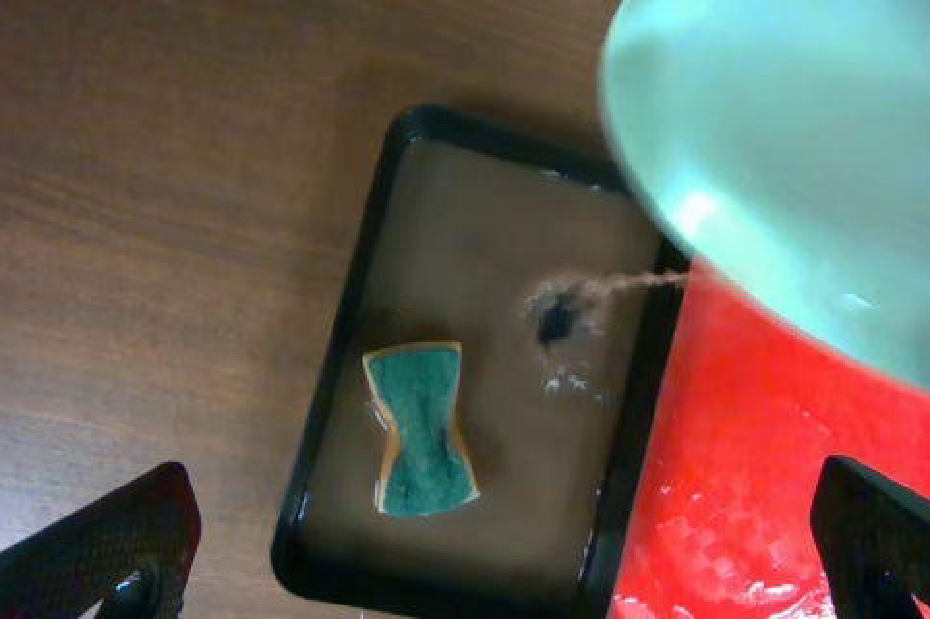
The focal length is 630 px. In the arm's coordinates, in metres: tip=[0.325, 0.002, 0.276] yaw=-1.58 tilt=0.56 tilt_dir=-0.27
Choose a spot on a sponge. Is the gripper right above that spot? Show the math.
Sponge: at (424, 486)
Where the gripper would land: (433, 372)
Offset right in the picture ~ -0.004 m
Offset up in the picture ~ -0.063 m
Picture right, in the arm's axes = (cos(yaw), sin(yaw)) = (cos(-1.58), sin(-1.58)) = (-0.009, -1.000)
Picture up, in the arm's axes = (-sin(yaw), cos(yaw)) = (1.000, -0.009)
Move = offset right * picture right + offset up * picture up = -0.004 * (-0.009, -1.000) + (-0.063) * (1.000, -0.009) = (-0.063, 0.005) m
Target = tip + move = (0.325, 0.002) + (-0.063, 0.005) = (0.262, 0.007) m
Length of the move = sqrt((-0.063)**2 + 0.005**2) = 0.063 m
Lined up (within 0.02 m)? 0.063 >= 0.02, so no
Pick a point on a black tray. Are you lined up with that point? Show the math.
Black tray: at (329, 581)
Where the gripper would land: (433, 372)
Offset right in the picture ~ -0.055 m
Offset up in the picture ~ -0.116 m
Picture right, in the arm's axes = (cos(yaw), sin(yaw)) = (cos(-1.58), sin(-1.58)) = (-0.009, -1.000)
Picture up, in the arm's axes = (-sin(yaw), cos(yaw)) = (1.000, -0.009)
Move = offset right * picture right + offset up * picture up = -0.055 * (-0.009, -1.000) + (-0.116) * (1.000, -0.009) = (-0.116, 0.056) m
Target = tip + move = (0.325, 0.002) + (-0.116, 0.056) = (0.209, 0.058) m
Length of the move = sqrt((-0.116)**2 + 0.056**2) = 0.129 m
Lined up (within 0.02 m)? 0.129 >= 0.02, so no
